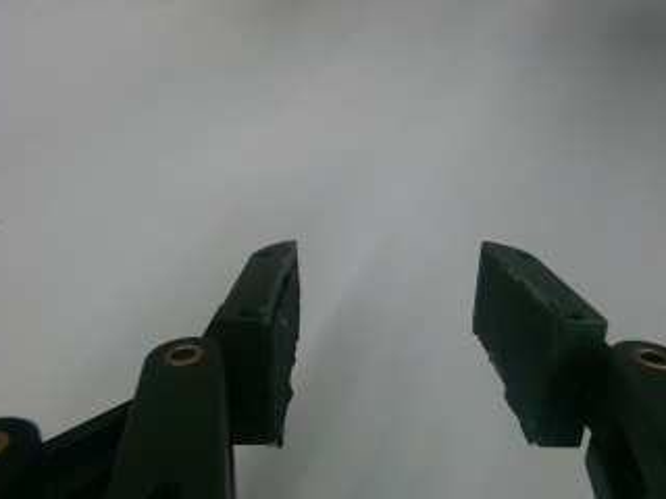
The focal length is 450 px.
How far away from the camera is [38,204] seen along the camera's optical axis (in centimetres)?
22.6

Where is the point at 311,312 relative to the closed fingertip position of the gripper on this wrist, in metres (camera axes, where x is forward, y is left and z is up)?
(0.088, 0.023, -0.021)

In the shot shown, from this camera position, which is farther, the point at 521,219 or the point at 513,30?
the point at 513,30

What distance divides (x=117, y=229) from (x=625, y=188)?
10.43 inches

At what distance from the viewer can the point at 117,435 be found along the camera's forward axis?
0.067 m

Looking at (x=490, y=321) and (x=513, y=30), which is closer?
(x=490, y=321)

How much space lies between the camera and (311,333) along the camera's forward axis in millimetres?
196

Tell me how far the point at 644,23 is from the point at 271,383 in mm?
381

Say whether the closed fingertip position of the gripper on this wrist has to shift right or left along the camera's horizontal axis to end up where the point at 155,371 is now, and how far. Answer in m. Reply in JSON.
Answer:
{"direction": "left", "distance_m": 0.040}

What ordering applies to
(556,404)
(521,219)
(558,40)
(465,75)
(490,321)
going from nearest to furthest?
1. (556,404)
2. (490,321)
3. (521,219)
4. (465,75)
5. (558,40)

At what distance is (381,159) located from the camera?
24.6 cm

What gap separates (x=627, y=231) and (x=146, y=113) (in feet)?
0.877

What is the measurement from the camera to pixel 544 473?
170 mm

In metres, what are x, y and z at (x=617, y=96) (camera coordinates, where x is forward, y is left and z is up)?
(0.275, -0.178, 0.096)

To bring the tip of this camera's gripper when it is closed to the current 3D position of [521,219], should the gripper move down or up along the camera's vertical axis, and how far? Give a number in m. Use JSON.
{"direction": "up", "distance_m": 0.023}

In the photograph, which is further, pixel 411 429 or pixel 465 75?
pixel 465 75

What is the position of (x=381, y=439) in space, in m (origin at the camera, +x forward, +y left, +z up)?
(0.175, -0.019, -0.074)

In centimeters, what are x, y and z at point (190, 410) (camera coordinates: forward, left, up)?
(5.9, 1.8, -2.1)

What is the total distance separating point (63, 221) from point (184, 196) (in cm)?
5.7

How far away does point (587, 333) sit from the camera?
2.73 inches

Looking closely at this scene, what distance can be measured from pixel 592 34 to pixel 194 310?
1.040 feet

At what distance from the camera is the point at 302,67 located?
0.280 metres

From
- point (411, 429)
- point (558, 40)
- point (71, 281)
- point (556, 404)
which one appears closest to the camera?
point (556, 404)

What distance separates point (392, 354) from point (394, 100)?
0.505 ft

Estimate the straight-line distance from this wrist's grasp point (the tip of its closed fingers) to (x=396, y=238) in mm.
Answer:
110

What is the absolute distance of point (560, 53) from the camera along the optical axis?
0.295 meters

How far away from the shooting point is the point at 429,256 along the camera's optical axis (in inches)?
8.51
